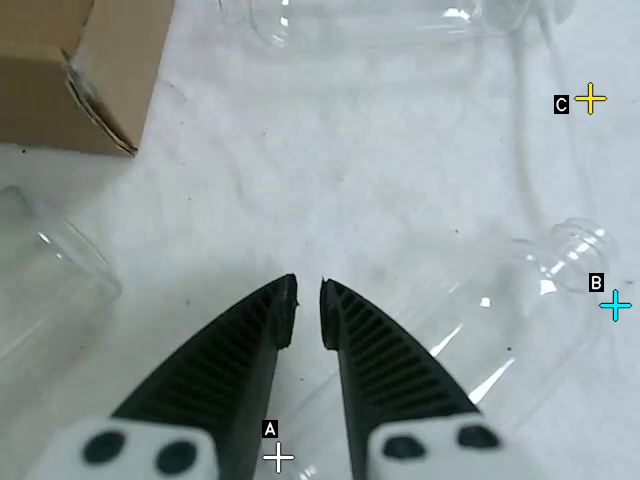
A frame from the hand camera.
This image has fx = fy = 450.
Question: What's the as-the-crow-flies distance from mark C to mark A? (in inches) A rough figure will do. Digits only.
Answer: 8

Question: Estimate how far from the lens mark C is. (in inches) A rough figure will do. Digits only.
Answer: 9

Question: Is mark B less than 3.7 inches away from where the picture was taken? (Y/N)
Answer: N

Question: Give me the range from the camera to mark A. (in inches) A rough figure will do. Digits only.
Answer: 6

